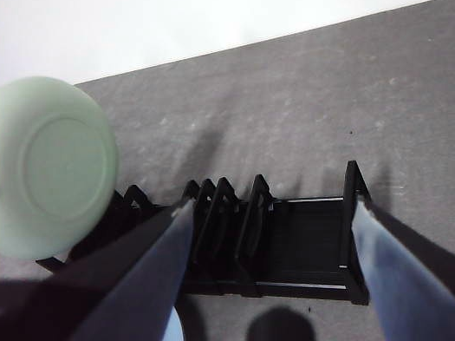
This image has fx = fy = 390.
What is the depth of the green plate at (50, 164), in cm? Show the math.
Real span ≈ 17.7 cm
Edge pixels: (52, 256), (56, 79)
Span in the image = √((56 − 52)² + (256 − 79)²) = 177 px
Distance from the camera = focal length × real span / span in the image = 390 × 17.7 / 177 = 39.0 cm
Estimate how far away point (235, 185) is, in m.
0.562
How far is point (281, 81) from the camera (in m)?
0.692
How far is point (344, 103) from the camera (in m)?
0.591
